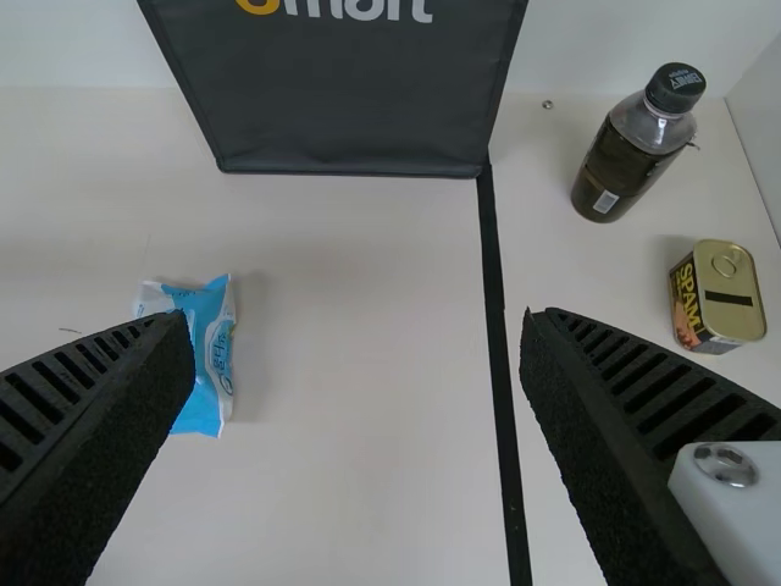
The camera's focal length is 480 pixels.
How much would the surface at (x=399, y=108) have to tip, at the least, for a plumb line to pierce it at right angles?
89 degrees.

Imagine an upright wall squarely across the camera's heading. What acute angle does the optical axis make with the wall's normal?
65 degrees.

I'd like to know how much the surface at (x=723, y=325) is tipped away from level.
2 degrees.

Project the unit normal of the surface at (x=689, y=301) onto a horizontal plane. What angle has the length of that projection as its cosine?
2 degrees.

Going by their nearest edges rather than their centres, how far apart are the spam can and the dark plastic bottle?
6.8 cm.

